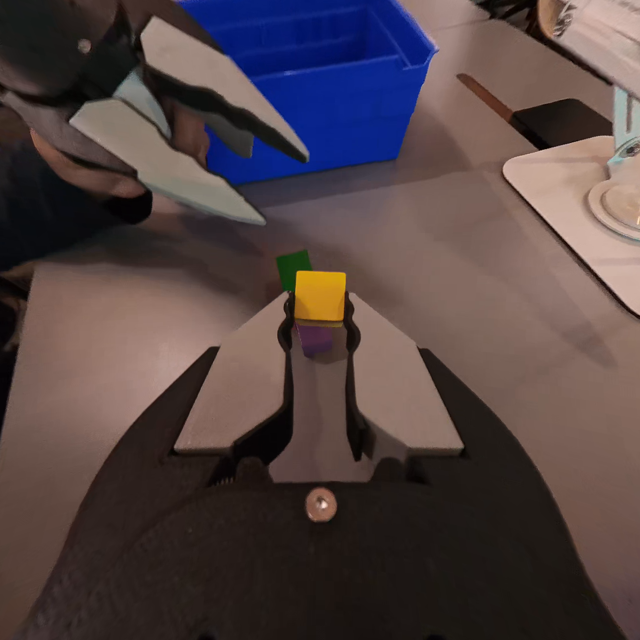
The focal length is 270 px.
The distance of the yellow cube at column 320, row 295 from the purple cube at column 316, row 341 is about 73 mm.
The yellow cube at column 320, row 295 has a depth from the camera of 134 mm.
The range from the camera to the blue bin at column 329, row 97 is 250 mm.
